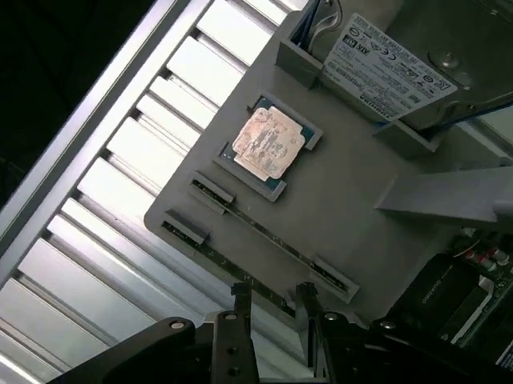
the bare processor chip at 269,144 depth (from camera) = 22.9 cm
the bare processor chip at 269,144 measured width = 4.4 cm
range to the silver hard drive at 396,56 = 15.4 cm
